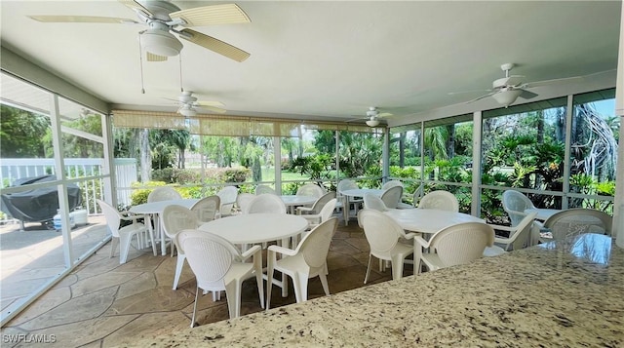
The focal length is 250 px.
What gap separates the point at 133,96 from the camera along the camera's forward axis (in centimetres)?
395

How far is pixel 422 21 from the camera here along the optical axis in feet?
6.03

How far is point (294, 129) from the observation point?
18.4ft

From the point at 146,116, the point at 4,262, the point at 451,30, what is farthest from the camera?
the point at 146,116

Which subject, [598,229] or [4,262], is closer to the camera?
[598,229]

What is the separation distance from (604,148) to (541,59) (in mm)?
1686

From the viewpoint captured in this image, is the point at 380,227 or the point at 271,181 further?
the point at 271,181

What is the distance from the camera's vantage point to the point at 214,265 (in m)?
1.81

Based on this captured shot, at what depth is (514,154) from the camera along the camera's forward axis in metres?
4.14

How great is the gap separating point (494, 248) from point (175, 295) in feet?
10.5

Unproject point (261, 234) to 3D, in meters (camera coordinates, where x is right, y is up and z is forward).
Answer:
(-0.44, -0.53, 2.19)

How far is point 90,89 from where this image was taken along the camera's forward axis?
3561mm

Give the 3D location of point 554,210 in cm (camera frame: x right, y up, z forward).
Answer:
(341, -51, 352)

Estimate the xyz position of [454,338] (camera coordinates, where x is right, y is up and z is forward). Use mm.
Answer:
(332, -383, 581)

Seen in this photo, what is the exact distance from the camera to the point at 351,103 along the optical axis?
4.58 m

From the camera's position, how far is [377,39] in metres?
2.10

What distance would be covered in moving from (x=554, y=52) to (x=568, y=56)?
0.93ft

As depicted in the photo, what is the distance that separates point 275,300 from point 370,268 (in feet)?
3.89

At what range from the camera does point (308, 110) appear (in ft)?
17.3

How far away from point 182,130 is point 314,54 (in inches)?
145

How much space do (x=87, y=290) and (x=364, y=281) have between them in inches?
115

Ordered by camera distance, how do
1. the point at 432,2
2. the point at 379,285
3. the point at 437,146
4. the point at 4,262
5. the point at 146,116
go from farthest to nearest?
the point at 437,146 → the point at 146,116 → the point at 4,262 → the point at 432,2 → the point at 379,285

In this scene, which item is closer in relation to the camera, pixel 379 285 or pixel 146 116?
pixel 379 285
